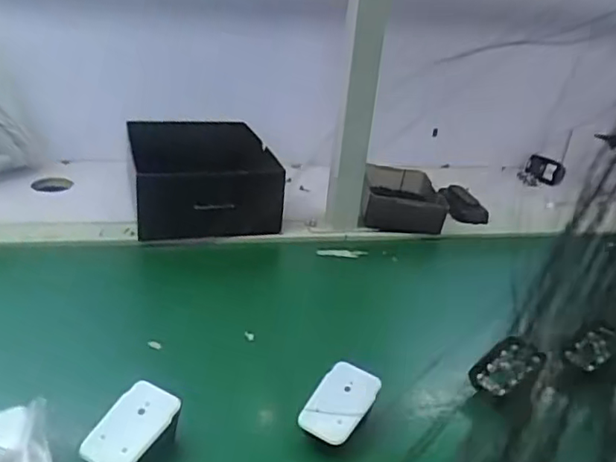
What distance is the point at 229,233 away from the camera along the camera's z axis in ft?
2.50

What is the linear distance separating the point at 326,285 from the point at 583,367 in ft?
1.05

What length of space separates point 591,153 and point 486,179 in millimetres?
220

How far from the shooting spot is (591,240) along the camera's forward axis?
2.903ft

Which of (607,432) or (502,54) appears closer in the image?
(607,432)

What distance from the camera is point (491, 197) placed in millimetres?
1131

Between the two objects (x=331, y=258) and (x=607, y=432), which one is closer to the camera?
(x=607, y=432)

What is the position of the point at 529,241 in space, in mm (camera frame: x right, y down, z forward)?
(327, 16, 874)

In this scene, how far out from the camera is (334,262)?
0.78 m

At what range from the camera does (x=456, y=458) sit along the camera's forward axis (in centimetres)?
53.2

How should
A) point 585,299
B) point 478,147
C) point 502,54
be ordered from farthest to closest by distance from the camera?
point 478,147
point 502,54
point 585,299

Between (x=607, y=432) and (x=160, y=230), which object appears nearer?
(x=607, y=432)

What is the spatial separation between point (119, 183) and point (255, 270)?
319 millimetres

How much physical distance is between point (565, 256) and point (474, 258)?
0.512 feet

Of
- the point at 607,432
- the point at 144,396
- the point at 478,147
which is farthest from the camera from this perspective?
the point at 478,147

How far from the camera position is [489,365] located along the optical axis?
54.7 centimetres

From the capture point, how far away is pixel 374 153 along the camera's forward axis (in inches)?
53.81

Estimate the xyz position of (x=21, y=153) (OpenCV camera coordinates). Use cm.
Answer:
(-41.0, -11.1, 84.5)

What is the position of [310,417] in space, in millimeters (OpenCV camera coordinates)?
(2, 147, 467)

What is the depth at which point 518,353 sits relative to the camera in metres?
0.56

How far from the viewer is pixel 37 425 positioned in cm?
39.2

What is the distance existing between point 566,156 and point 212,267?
2.414 feet

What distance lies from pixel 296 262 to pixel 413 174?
0.970 feet
